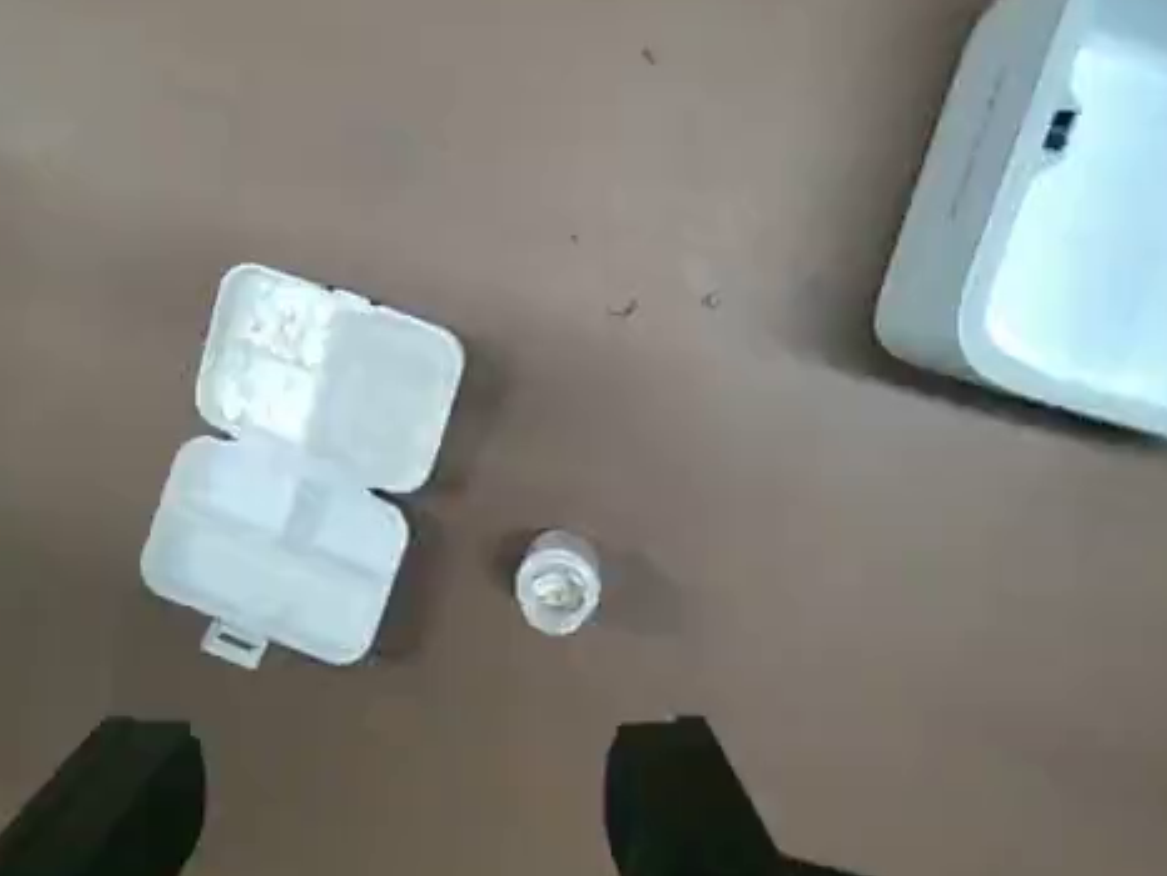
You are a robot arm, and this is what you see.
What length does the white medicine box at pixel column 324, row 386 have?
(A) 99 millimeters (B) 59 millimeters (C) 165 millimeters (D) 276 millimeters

(C) 165 millimeters

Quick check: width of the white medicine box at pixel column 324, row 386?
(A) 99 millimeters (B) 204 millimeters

(A) 99 millimeters

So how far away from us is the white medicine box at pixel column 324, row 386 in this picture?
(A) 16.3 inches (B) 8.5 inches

(A) 16.3 inches

